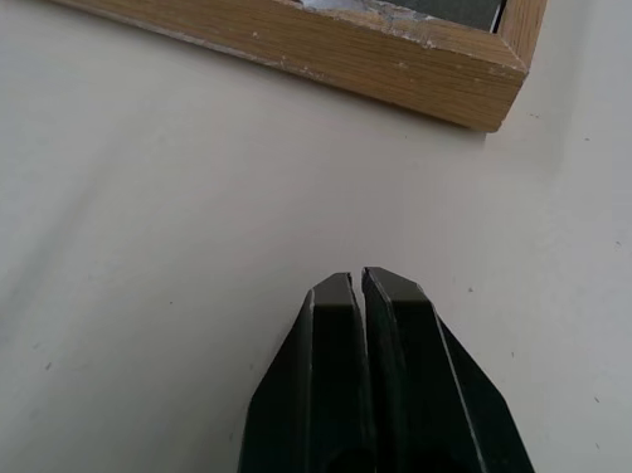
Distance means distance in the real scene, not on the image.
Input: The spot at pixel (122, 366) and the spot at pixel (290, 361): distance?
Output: 46 mm
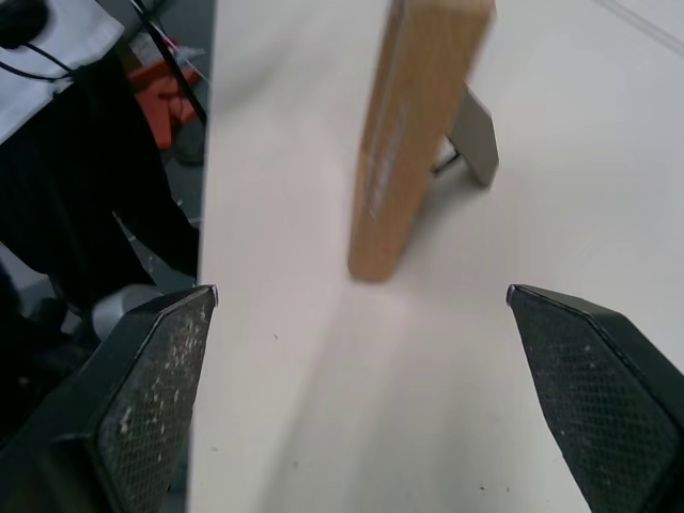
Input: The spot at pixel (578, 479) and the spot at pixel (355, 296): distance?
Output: 129 mm
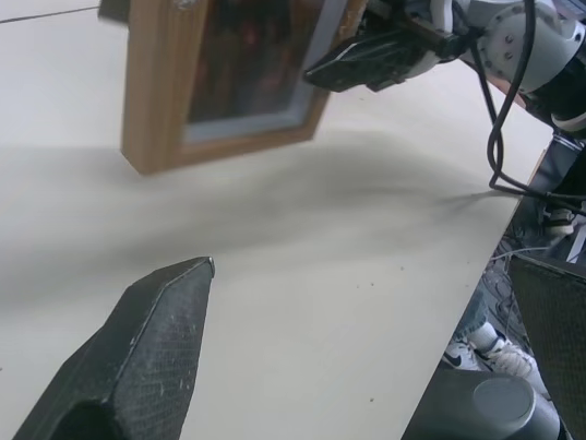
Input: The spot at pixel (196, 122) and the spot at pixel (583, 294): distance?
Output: 201 mm
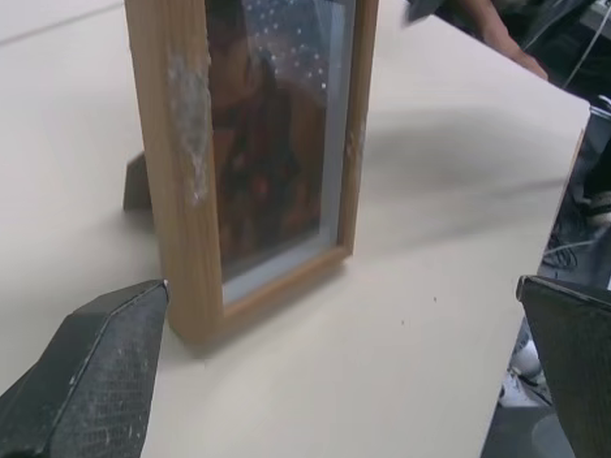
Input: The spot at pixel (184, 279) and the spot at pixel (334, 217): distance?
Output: 95 mm
